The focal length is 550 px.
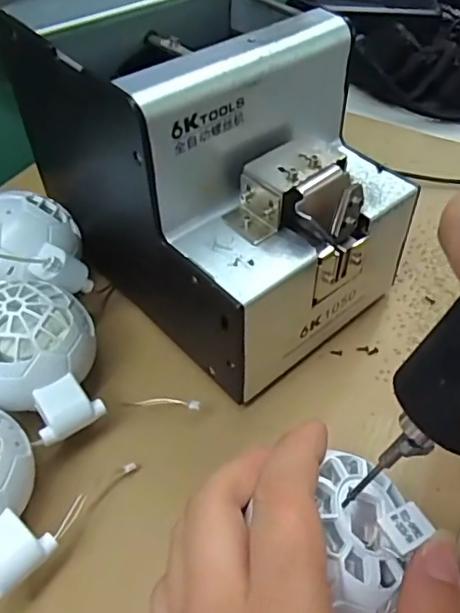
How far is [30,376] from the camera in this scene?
0.253m

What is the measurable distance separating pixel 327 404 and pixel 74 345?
0.130m

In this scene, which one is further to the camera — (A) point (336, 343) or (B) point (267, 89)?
(A) point (336, 343)

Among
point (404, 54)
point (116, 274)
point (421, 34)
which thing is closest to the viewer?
point (116, 274)

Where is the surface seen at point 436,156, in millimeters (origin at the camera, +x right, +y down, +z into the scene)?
(168, -122, 431)

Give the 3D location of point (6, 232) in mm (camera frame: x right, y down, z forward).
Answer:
(-115, -39, 293)

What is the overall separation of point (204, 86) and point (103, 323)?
0.154 m

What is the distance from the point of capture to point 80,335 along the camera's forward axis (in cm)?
26.8

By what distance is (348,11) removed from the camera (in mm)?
516

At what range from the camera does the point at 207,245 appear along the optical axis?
24.9 cm

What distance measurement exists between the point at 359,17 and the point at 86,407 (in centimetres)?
46.2

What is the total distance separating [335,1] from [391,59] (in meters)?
0.090

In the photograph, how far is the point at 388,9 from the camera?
51.2 cm

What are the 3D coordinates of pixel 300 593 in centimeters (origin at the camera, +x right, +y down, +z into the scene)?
(2.1, 8.2, 16.0)

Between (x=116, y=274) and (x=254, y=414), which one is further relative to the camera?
(x=116, y=274)

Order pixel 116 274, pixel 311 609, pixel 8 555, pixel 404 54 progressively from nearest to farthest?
pixel 311 609
pixel 8 555
pixel 116 274
pixel 404 54

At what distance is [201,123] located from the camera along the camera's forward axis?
0.227m

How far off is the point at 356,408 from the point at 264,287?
3.78 inches

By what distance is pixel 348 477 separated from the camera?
0.201 m

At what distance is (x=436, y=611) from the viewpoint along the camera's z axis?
0.551 feet

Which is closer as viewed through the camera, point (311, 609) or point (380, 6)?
point (311, 609)

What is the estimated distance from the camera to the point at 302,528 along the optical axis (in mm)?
172
